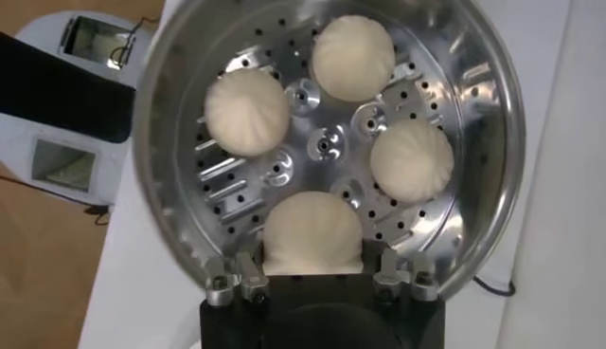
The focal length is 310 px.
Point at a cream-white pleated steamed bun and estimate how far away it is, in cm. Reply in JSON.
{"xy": [247, 103], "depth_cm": 25.0}
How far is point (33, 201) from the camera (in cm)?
113.2
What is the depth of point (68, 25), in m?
0.911
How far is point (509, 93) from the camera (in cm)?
24.4
